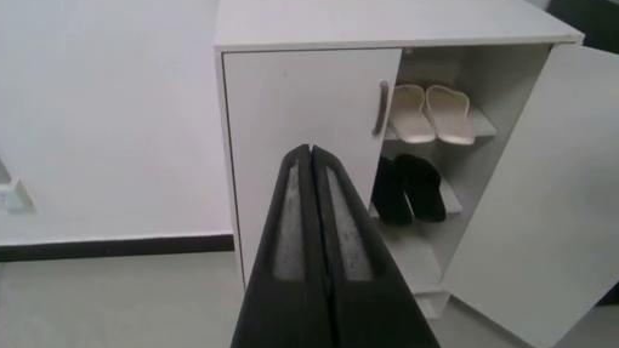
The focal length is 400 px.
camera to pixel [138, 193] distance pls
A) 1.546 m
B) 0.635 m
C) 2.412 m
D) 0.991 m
D) 0.991 m
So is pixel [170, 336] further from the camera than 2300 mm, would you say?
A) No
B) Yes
A) No
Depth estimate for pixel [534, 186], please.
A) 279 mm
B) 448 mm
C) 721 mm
C) 721 mm
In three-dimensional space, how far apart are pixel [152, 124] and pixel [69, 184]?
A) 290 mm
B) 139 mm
A) 290 mm
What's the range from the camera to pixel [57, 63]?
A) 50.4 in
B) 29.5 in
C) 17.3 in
B) 29.5 in
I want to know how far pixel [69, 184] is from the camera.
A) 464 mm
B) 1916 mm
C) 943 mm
C) 943 mm
